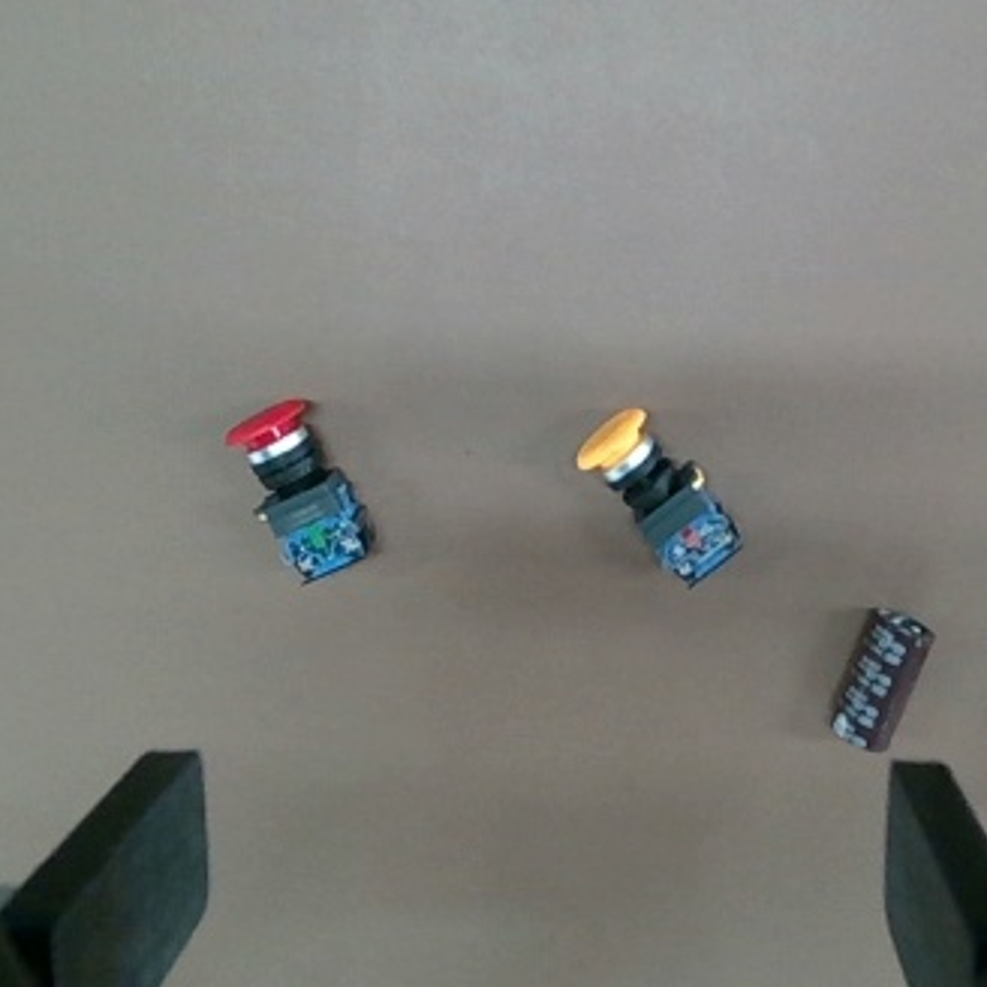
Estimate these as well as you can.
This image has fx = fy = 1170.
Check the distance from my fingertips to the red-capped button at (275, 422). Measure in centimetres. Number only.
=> 38.3
